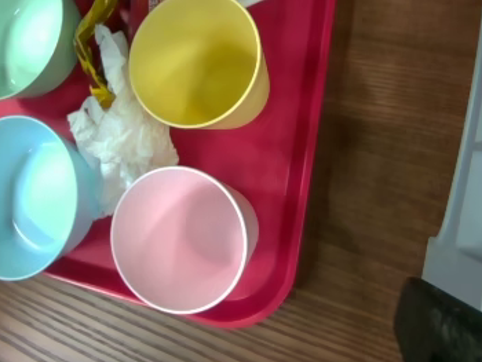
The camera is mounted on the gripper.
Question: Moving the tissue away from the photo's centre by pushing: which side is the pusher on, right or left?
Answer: Right.

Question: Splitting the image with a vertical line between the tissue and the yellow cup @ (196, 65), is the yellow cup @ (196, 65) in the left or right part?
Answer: Right.

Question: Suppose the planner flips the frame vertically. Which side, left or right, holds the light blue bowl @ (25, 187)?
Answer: Left.

